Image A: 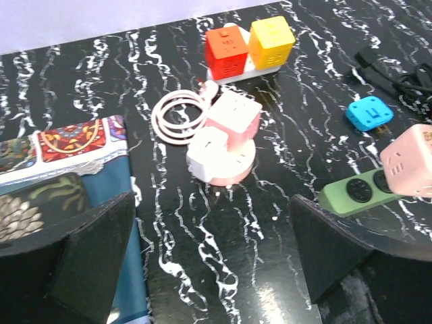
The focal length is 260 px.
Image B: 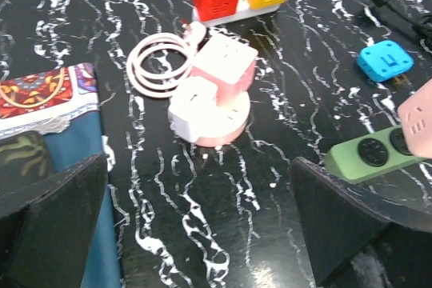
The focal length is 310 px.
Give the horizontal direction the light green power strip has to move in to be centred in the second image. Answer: left
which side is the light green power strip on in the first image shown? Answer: right
